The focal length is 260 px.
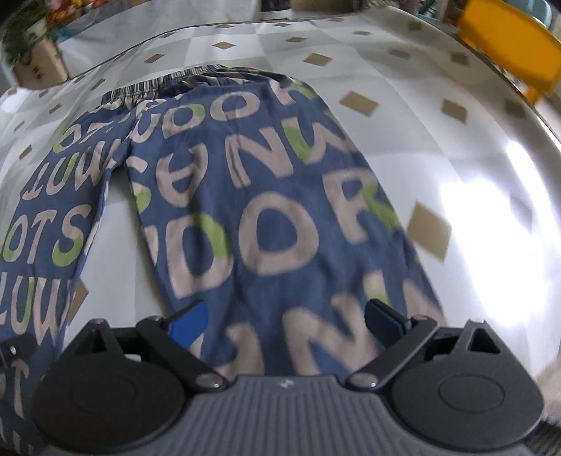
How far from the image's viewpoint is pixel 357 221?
212 millimetres

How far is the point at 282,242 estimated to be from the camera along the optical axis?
20.3 centimetres

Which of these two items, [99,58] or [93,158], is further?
[99,58]

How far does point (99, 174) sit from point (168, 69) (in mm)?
322

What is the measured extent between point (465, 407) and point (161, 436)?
0.208 ft

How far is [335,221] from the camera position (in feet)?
0.695

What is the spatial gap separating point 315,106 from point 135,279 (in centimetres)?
26.5

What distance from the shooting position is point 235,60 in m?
0.430

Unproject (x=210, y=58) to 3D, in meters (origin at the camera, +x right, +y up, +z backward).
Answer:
(-0.158, 0.383, -0.432)

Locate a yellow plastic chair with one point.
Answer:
(508, 53)

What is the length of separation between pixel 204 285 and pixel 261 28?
2.393 feet

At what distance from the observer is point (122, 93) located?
33.4 centimetres

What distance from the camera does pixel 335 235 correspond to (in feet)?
0.676

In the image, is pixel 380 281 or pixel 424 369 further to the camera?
pixel 380 281

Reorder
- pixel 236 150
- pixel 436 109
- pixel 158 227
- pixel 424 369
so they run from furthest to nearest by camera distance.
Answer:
pixel 436 109, pixel 236 150, pixel 158 227, pixel 424 369

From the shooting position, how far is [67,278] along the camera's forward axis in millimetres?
189

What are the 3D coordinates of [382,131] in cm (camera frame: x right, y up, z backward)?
(11.0, 12.7, -26.7)

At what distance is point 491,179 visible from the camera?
0.805 feet
